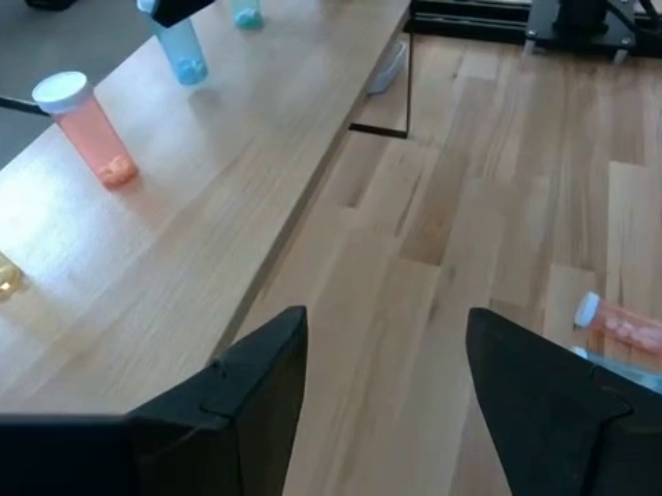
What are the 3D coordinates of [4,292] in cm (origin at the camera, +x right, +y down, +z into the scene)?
(-16.1, 2.2, 22.8)

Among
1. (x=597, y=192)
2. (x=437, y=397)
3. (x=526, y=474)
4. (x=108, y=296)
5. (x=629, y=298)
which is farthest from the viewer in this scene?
(x=597, y=192)

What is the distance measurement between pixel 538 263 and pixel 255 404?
355mm

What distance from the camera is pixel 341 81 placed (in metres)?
0.30

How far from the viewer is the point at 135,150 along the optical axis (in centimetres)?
28.4

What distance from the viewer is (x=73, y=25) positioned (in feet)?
8.72

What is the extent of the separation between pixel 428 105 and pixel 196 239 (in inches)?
14.51

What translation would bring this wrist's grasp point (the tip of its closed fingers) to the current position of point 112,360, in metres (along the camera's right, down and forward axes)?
(-0.111, 0.029, 0.089)

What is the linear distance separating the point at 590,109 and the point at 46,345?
20.94 inches

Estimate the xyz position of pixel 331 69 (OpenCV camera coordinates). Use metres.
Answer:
(0.001, -0.125, 0.313)

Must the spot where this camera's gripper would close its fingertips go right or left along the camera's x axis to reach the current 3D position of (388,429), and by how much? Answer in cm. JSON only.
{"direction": "right", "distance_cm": 2.4}

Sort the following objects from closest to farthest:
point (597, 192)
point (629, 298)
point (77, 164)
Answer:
1. point (77, 164)
2. point (629, 298)
3. point (597, 192)

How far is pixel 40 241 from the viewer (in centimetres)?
24.7

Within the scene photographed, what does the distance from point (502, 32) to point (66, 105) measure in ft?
1.75

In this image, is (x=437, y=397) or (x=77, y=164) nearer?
(x=77, y=164)

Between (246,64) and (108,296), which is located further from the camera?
(246,64)

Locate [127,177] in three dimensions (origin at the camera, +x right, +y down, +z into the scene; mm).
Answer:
(-119, -41, 267)

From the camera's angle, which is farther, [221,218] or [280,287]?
[280,287]

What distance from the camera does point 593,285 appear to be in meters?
0.35

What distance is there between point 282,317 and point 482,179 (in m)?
0.38

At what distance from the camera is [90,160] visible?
25.5cm

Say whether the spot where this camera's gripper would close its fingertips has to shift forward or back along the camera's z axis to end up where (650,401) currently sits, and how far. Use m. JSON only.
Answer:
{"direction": "back", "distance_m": 0.048}

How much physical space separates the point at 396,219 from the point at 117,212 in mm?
242

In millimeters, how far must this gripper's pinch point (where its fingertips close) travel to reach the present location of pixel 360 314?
253

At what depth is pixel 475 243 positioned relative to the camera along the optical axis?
38.8 centimetres

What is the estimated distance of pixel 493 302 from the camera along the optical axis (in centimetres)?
35.1

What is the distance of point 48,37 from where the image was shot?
2.60m
